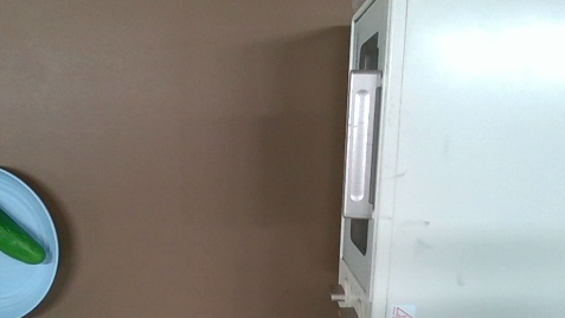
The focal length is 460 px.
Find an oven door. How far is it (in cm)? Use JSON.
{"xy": [364, 152], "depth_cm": 41.6}
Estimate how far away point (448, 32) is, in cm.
37.8
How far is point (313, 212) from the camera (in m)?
0.618
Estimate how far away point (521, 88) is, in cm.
38.3
